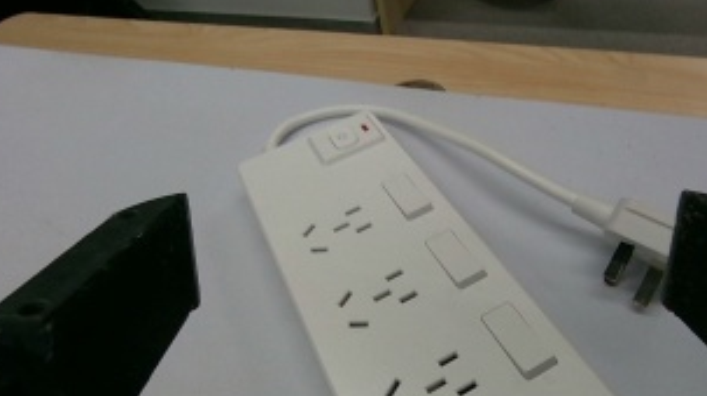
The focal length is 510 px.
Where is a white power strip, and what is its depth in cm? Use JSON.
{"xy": [463, 380], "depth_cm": 18.2}
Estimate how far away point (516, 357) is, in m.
0.183
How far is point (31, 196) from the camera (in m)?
0.332
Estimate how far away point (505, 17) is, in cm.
160.7
